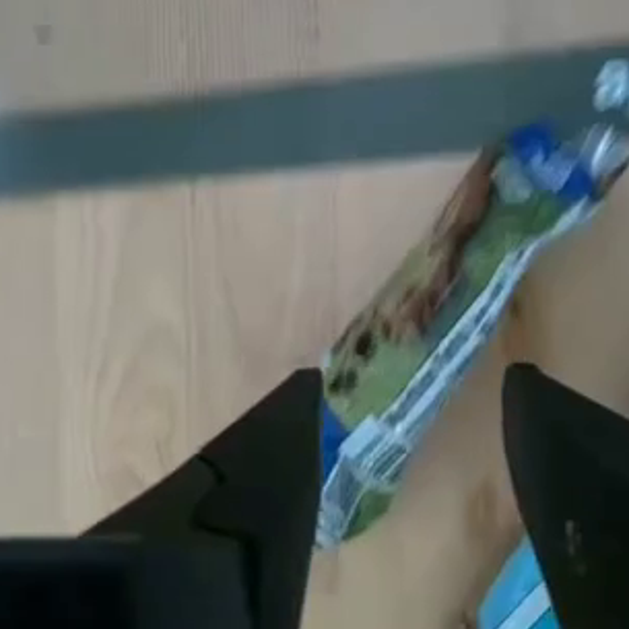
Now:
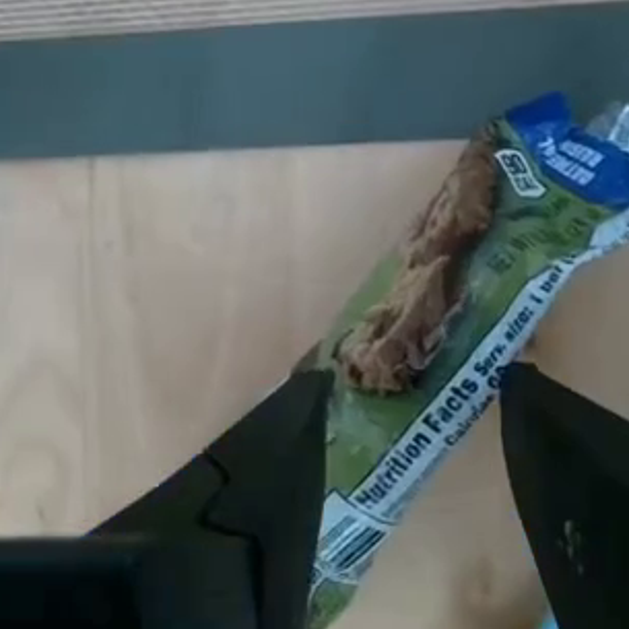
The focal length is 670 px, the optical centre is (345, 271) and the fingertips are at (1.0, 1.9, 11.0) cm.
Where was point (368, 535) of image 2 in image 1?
[394, 449]
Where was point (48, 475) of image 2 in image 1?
[162, 416]
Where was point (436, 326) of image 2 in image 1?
[442, 293]
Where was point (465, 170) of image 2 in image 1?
[471, 179]
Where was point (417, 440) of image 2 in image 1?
[428, 375]
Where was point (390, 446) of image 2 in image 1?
[409, 379]
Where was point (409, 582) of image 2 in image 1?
[429, 494]
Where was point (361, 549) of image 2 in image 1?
[391, 460]
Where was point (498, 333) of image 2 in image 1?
[485, 294]
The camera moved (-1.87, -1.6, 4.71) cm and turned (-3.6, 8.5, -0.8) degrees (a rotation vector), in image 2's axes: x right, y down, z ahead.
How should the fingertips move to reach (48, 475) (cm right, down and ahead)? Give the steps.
Match in image 1: (162, 416)
Lens distortion: small
With the camera's turn undone = (162, 416) rotated by (3.6, -8.5, 0.8) degrees = (51, 376)
Parallax in y = 376 − 475 = -99 px
Pixels from centre = 376 − 271 = 105 px
Depth = (focal length × move down − pixels from centre × move ahead) / parallax = (670 × (-1.6) − 105 × 4.71) / (-99) = (-1072 − 494.55) / (-99) = -1566.55 / (-99) = 15.8 cm
Right of the camera = (x − centre x) × depth / focal length = (48 − 345) × 15.8 / 670 = -7.0 cm
Down from the camera = (y − centre y) × depth / focal length = (475 − 271) × 15.8 / 670 = 4.8 cm
Offset = (right, down, depth) − fingertips = (-7.0, 4.8, 15.8) − (1.0, 1.9, 11.0) = (-8.0, 2.9, 4.8) cm
Between the fingers? no
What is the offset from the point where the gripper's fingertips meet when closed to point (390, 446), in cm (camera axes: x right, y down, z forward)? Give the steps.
Match in image 1: (409, 379)
Lens distortion: small
With the camera's turn undone = (409, 379) rotated by (3.6, -8.5, 0.8) degrees = (308, 336)
Parallax in y = 336 − 446 = -110 px
Pixels from centre = 336 − 271 = 65 px
Depth = (focal length × move down − pixels from centre × move ahead) / parallax = (670 × (-1.6) − 65 × 4.71) / (-110) = (-1072 − 306.15) / (-110) = -1378.15 / (-110) = 12.5 cm
Right of the camera = (x − centre x) × depth / focal length = (390 − 345) × 12.5 / 670 = 0.8 cm
Down from the camera = (y − centre y) × depth / focal length = (446 − 271) × 12.5 / 670 = 3.3 cm
Offset = (right, down, depth) − fingertips = (0.8, 3.3, 12.5) − (1.0, 1.9, 11.0) = (-0.2, 1.4, 1.5) cm
Between the fingers? no
